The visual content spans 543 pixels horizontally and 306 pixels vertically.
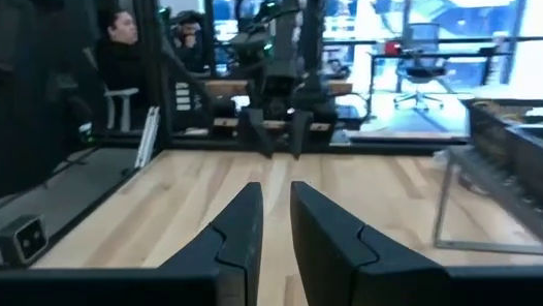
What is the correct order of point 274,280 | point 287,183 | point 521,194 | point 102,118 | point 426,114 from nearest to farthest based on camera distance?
point 521,194 < point 274,280 < point 287,183 < point 102,118 < point 426,114

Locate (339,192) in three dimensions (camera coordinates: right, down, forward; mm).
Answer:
(115, 68, 594)

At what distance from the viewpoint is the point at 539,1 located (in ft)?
11.039

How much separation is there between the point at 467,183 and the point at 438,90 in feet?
11.102

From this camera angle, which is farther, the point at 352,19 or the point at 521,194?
the point at 352,19

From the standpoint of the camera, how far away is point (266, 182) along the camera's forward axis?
0.636 m

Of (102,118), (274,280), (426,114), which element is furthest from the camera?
(426,114)

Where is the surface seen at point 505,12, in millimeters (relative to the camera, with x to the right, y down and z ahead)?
(2292, -1376, 3425)

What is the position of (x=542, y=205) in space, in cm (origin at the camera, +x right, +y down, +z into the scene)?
(20.6, 4.0, 27.1)

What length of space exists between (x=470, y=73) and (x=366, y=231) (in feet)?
13.410

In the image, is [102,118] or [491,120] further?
[102,118]

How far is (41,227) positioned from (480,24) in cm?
410.6

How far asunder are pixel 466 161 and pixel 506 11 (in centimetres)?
394.7

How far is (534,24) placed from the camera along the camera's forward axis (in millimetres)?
3415

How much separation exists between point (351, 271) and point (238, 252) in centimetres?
2.1

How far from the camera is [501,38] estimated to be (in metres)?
3.477

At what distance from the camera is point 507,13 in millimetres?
3426

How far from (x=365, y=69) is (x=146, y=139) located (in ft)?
10.832

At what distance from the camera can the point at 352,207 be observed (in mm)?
548

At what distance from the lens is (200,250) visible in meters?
0.065

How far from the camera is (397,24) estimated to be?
3536 millimetres

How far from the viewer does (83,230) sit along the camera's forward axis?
48.4 cm
